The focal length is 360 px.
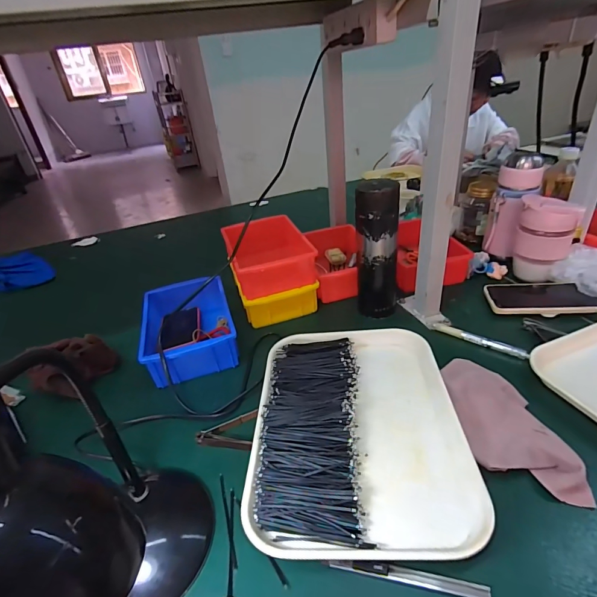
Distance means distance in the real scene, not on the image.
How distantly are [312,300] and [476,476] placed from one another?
0.355 m

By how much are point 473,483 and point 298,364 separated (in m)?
0.247

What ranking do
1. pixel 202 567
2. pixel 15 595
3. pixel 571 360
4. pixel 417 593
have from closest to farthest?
1. pixel 15 595
2. pixel 417 593
3. pixel 202 567
4. pixel 571 360

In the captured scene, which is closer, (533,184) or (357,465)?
(357,465)

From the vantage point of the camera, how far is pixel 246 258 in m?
0.724

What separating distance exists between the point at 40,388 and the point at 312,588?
17.65 inches

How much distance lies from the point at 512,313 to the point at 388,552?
418 millimetres

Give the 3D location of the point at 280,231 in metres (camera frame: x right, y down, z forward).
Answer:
(-0.036, -0.137, 0.733)

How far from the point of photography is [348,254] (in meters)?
0.796

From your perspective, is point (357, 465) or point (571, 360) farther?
point (571, 360)

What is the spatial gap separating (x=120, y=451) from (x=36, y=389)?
0.283 meters

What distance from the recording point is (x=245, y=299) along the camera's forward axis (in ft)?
1.939

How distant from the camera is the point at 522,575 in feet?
0.942

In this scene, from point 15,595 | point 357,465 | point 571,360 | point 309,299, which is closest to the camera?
point 15,595

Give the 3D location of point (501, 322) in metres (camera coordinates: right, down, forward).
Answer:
(0.317, 0.037, 0.563)

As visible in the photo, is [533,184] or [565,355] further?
[533,184]

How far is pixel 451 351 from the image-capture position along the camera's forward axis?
1.668 ft

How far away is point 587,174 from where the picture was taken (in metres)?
0.596

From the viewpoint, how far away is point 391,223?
523mm

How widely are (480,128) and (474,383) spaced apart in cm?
134.4

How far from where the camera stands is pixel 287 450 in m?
0.396

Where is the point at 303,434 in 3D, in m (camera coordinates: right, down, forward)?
(0.006, 0.154, 0.408)

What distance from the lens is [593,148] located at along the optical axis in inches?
22.64
